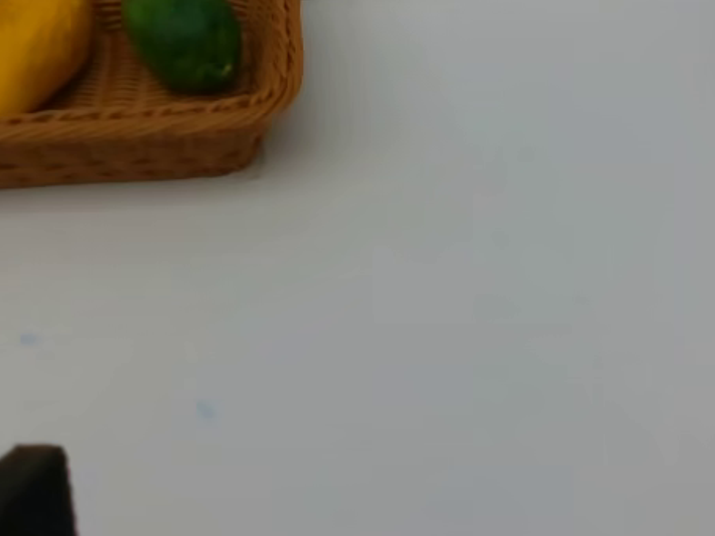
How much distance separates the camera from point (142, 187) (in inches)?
21.48

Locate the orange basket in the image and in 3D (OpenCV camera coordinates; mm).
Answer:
(76, 151), at (-152, -63, 514)

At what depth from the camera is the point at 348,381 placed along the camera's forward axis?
0.448 m

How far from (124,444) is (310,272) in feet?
0.424

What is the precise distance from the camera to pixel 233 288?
491 millimetres

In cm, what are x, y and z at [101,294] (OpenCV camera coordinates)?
(-13.1, 1.4, 49.0)

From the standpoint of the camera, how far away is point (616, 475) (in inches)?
16.16

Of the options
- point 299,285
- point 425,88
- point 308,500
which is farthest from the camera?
point 425,88

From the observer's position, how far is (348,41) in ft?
2.105

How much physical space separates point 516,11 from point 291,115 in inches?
7.41

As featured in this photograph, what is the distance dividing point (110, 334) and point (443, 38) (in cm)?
31.1

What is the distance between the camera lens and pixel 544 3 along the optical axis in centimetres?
66.5

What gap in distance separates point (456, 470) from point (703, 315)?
15.4cm

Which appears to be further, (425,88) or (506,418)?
(425,88)

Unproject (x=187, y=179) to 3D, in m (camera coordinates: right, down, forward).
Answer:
(-0.098, -0.051, 0.549)

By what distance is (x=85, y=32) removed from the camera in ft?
1.962

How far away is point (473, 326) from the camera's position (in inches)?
18.46

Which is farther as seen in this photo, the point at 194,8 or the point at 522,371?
the point at 194,8
